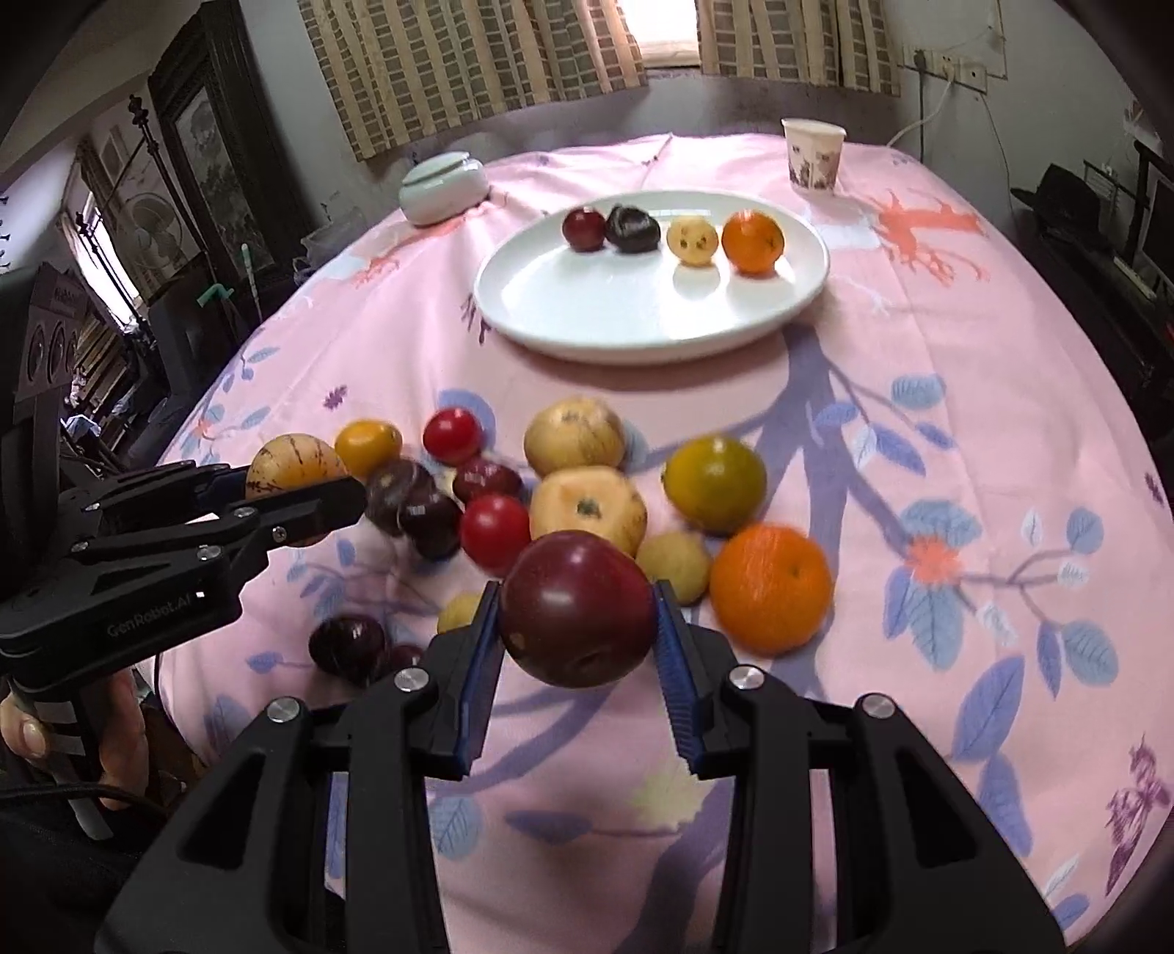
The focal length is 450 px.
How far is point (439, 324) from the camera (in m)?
0.35
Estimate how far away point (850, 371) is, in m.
0.22
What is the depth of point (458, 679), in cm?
7.8
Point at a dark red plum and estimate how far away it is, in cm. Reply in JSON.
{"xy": [577, 607], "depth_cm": 10.1}
